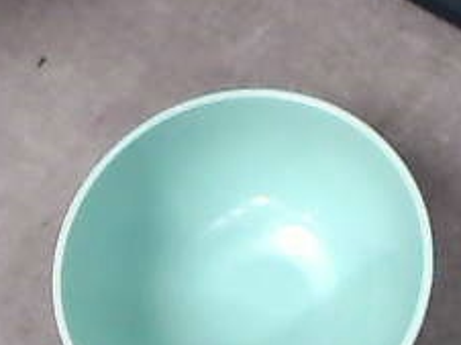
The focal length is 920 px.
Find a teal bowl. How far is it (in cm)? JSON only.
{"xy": [243, 266], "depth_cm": 34.7}
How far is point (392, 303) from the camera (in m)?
0.312
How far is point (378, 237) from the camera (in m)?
0.322
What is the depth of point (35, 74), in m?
0.405
